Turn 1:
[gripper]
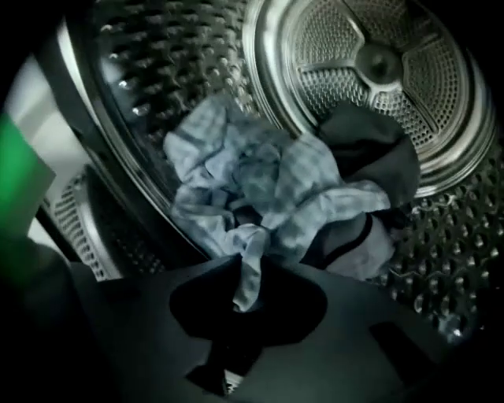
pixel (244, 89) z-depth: 24.4 centimeters
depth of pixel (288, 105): 24.6 centimeters
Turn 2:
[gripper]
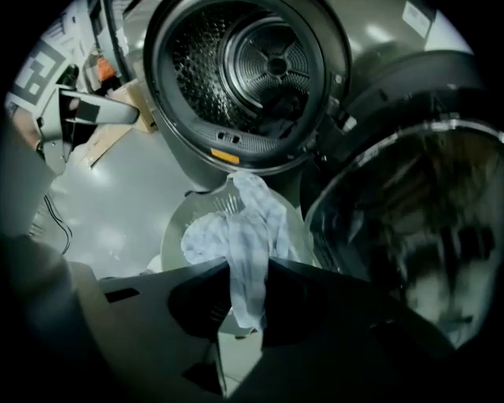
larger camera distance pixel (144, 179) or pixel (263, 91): pixel (144, 179)
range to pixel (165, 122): 29.4 centimeters
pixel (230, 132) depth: 32.3 centimeters
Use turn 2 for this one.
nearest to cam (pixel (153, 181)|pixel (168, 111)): pixel (168, 111)
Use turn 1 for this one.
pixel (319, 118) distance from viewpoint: 23.5 centimeters
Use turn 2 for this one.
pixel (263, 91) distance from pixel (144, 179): 88.0 centimeters
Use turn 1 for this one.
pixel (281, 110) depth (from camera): 25.9 centimeters
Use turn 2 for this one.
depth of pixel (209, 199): 33.4 centimeters
